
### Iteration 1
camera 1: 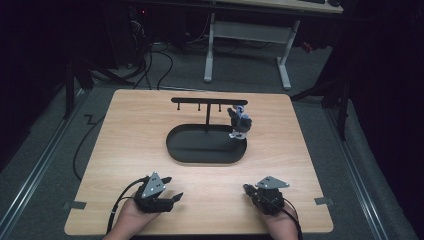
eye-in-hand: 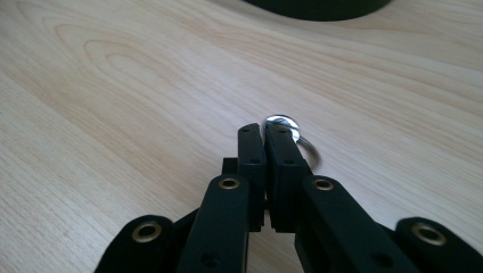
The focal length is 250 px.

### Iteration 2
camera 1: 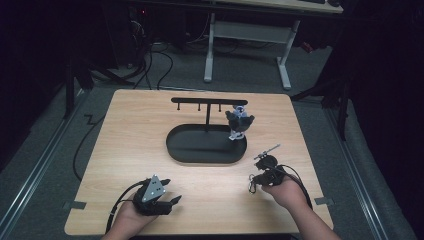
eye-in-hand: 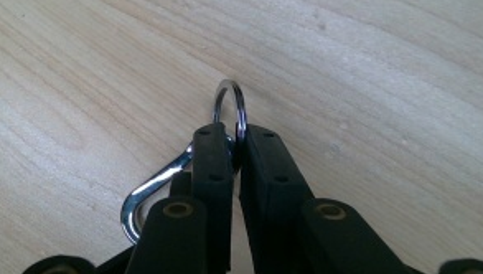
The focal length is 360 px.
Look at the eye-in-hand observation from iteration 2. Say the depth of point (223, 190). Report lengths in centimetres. ~7.6 centimeters.
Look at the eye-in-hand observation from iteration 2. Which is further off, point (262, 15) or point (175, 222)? Point (262, 15).
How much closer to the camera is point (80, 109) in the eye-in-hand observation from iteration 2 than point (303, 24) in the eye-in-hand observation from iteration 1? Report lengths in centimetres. 4.6 centimeters.
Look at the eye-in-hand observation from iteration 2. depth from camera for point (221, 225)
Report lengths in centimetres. ~7.6 centimeters.
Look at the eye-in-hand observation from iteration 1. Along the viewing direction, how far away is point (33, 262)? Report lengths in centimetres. ~10.4 centimeters.
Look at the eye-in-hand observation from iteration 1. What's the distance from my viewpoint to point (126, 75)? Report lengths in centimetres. ~15.0 centimeters.
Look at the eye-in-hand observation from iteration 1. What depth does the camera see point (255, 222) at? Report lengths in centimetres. ~7.8 centimeters.
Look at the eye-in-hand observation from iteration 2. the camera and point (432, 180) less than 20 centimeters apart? Yes.
